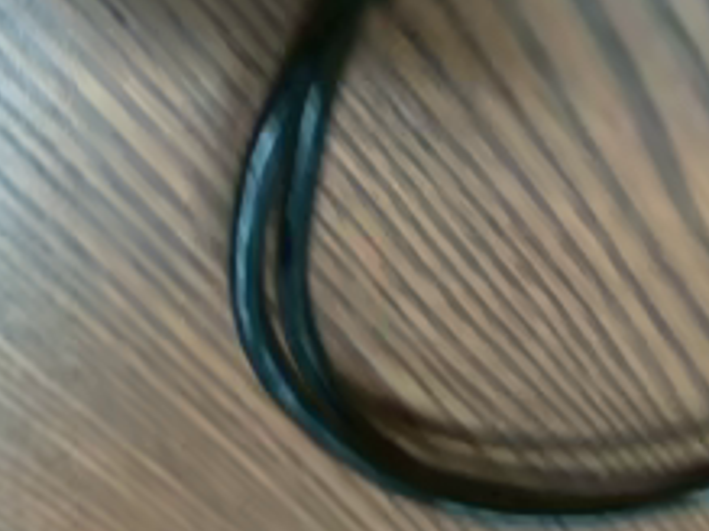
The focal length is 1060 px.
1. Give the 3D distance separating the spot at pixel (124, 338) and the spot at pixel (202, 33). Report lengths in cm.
5.3 cm
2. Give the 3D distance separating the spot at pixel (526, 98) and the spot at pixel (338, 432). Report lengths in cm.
6.5 cm
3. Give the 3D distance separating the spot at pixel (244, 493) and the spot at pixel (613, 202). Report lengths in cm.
8.3 cm
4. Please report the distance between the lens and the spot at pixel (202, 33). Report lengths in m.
0.121 m
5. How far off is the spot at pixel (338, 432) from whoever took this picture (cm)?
16.8 cm
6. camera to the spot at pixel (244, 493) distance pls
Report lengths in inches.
7.2 in
